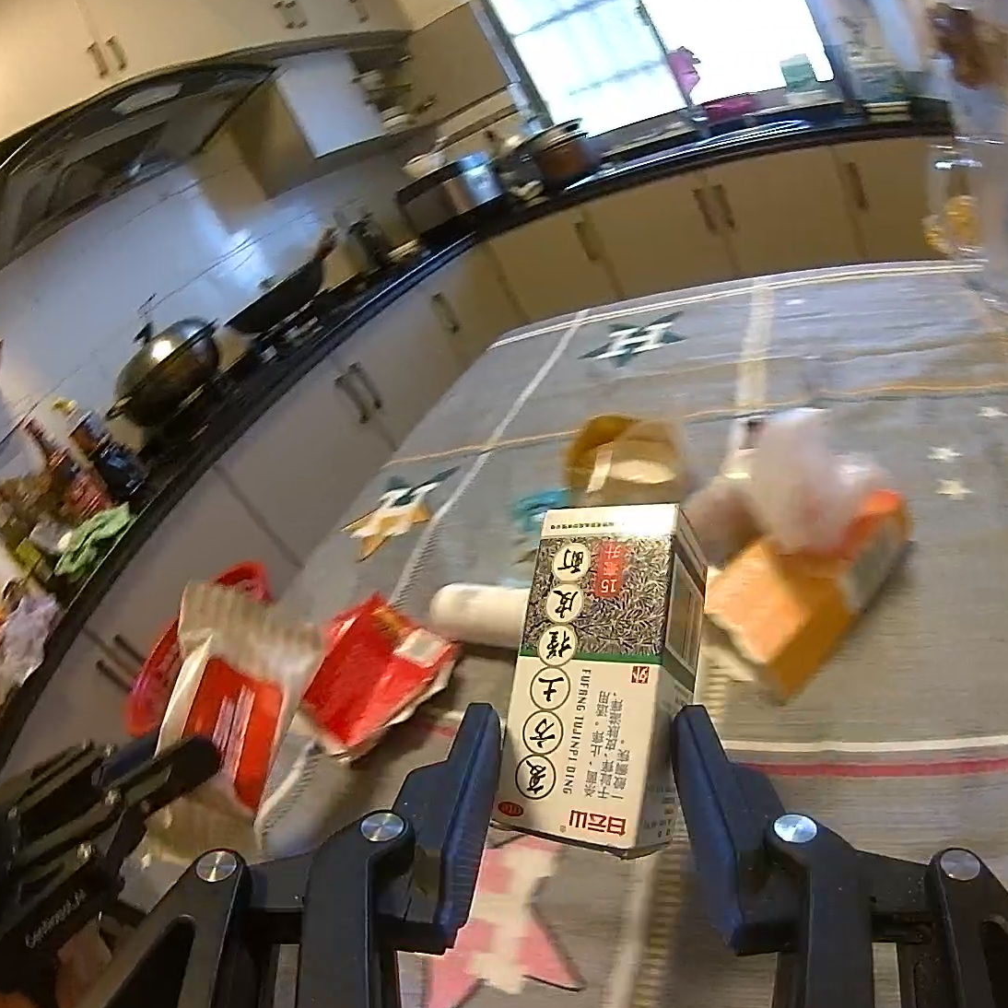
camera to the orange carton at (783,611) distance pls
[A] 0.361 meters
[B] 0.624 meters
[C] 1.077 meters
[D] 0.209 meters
[D]
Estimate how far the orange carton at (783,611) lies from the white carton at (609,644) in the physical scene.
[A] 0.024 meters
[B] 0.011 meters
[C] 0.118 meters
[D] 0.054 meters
[C]
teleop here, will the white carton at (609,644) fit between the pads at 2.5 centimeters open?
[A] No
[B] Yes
[A]
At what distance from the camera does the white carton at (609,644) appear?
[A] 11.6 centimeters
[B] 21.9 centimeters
[A]
